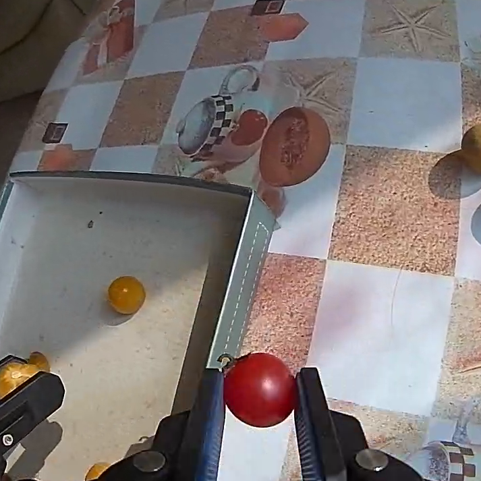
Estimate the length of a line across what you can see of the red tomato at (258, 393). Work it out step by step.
Real size: about 2.2 cm
Edge pixels: (255, 352), (261, 428)
Apparent size = sqrt((261 - 255)^2 + (428 - 352)^2) = 76 px
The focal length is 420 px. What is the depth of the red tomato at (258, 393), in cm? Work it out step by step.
Depth = focal length * real size / apparent size = 420 * 2.2 / 76 = 12.2 cm
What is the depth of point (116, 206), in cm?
26.2
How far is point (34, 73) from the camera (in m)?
1.04
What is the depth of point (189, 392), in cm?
21.2
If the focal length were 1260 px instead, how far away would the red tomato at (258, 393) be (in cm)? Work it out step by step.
Depth = focal length * real size / apparent size = 1260 * 2.2 / 76 = 36.5 cm
